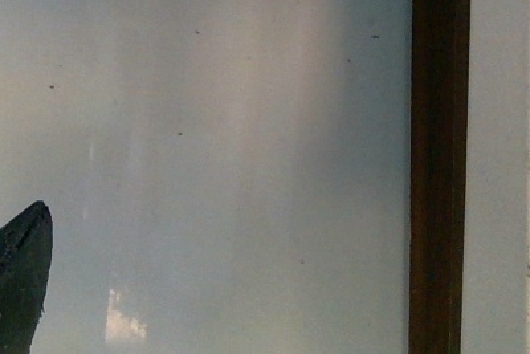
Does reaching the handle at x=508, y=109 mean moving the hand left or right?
I'm going with right.

